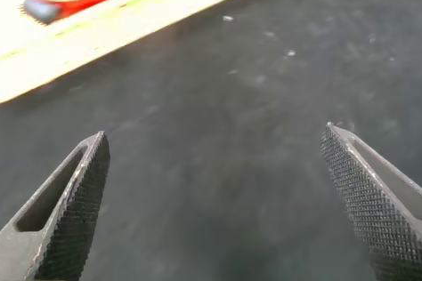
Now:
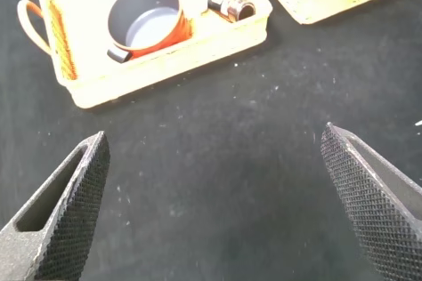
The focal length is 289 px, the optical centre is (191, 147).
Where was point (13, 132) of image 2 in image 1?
out of view
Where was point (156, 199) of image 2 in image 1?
[130, 248]
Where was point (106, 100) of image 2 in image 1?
[33, 86]
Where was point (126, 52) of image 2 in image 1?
[54, 5]
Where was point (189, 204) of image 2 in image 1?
[181, 251]
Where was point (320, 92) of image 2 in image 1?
[355, 58]
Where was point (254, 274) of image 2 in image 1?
out of view
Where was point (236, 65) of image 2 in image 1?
[228, 19]
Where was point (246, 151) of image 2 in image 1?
[257, 159]
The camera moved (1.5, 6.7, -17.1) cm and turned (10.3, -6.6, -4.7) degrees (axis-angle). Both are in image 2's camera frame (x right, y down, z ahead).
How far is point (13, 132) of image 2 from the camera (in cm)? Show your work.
In image 1: out of view, so can't triangulate
Depth: about 53.2 cm
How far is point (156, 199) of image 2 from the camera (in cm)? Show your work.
In image 1: (130, 248)
Lens distortion: small
Without the rotation = (130, 248) rotated by (-10.3, 6.6, 4.7) degrees = (150, 304)
Disparity in y = 304 - 199 = 105 px
Pixels from centre = 304 - 147 = 157 px
Depth = (focal length * move down - pixels from centre * move ahead) / disparity = (289 * 6.7 - 157 * (-17.1)) / 105 = (1936.3 - (-2684.7)) / 105 = 4621 / 105 = 44.0 cm
